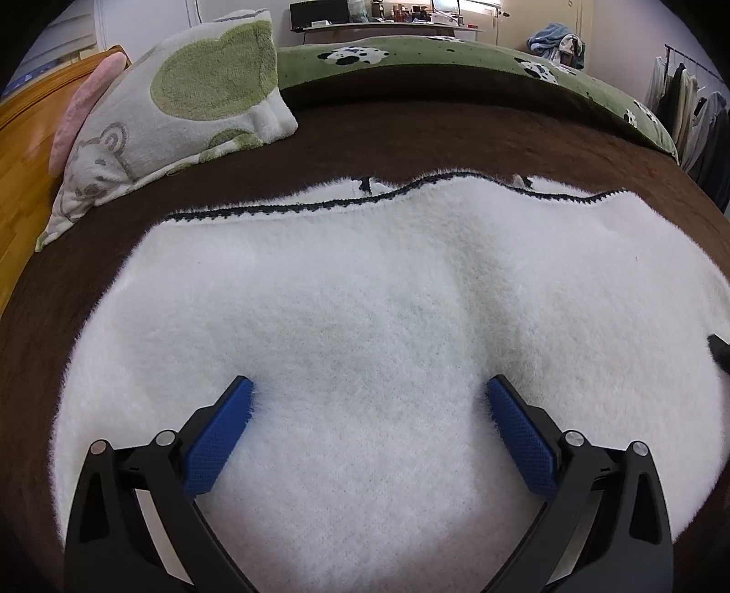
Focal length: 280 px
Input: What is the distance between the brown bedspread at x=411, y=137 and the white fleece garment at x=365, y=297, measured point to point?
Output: 0.283 metres
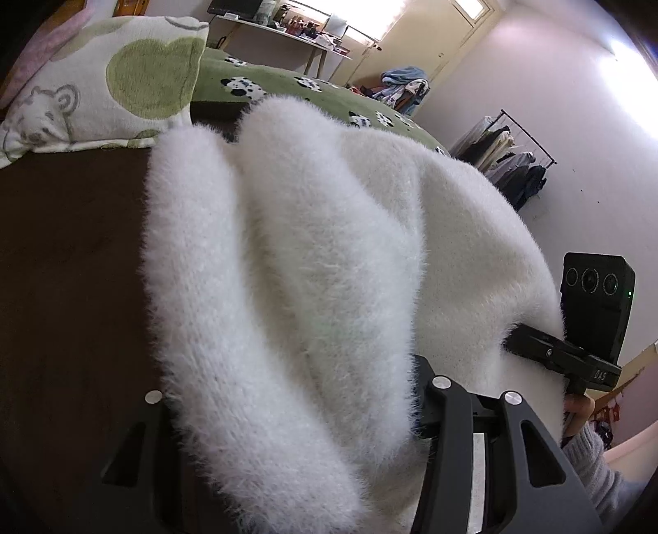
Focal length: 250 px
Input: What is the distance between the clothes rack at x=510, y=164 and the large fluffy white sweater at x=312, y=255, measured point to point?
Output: 1.862 metres
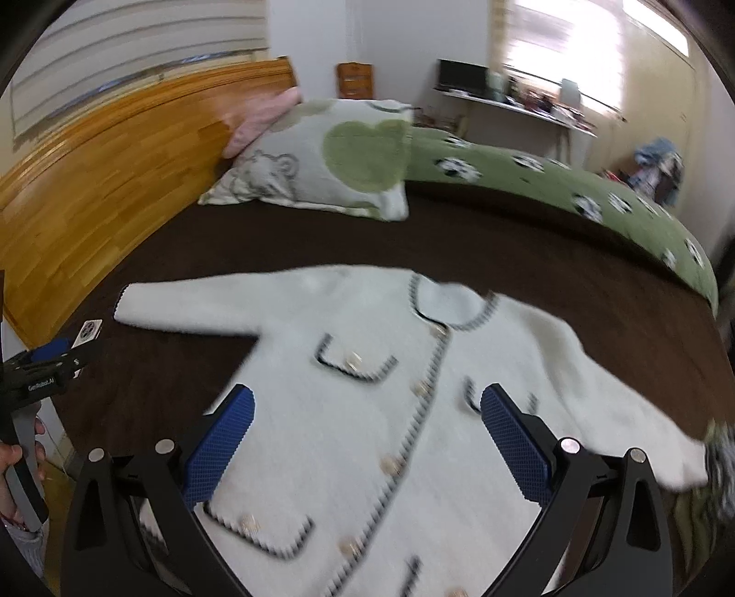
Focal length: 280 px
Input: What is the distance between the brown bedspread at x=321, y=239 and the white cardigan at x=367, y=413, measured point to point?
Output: 0.416 metres
